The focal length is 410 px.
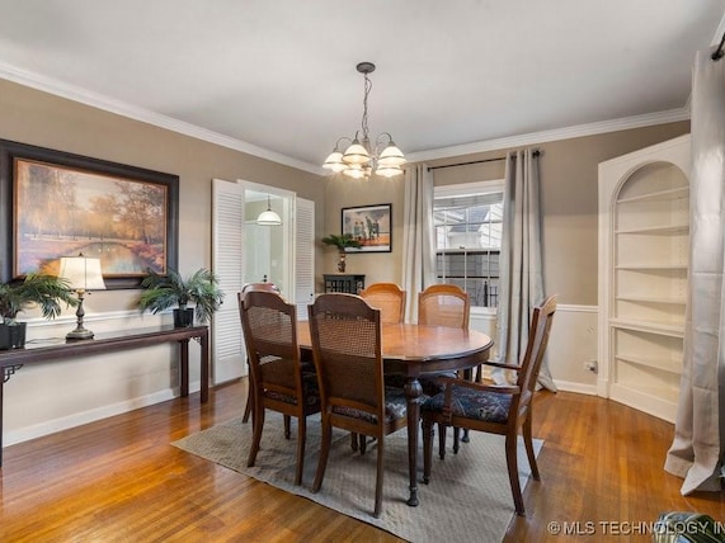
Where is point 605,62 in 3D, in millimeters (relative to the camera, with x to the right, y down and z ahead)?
(1645, -1416, 2727)

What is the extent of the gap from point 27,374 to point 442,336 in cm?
295

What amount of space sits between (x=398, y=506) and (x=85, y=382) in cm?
268

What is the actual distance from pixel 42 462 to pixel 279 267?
364 centimetres

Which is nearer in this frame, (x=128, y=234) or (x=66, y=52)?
(x=66, y=52)

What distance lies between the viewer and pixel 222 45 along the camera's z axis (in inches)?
101

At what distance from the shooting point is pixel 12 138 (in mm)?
2907

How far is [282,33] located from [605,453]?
3.33 meters

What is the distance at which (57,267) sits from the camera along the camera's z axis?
3.11 meters

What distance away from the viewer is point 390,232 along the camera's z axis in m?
5.12

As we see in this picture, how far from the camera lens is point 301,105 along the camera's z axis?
3490mm

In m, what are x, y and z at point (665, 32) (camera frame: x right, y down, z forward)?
(1.80, -1.42, 2.37)

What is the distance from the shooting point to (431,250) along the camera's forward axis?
4.72 m

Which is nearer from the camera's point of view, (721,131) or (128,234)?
(721,131)

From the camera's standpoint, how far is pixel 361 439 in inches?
108

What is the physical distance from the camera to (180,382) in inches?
154

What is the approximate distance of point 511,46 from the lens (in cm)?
254

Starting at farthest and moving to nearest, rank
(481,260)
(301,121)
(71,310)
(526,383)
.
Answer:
(481,260) → (301,121) → (71,310) → (526,383)

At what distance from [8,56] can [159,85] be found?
876mm

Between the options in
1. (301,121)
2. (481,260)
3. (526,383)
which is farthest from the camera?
(481,260)

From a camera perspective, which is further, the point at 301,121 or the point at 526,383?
the point at 301,121

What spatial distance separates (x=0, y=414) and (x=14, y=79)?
2243 millimetres

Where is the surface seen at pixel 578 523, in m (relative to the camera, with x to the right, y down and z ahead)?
(1.03, 1.21, 1.93)
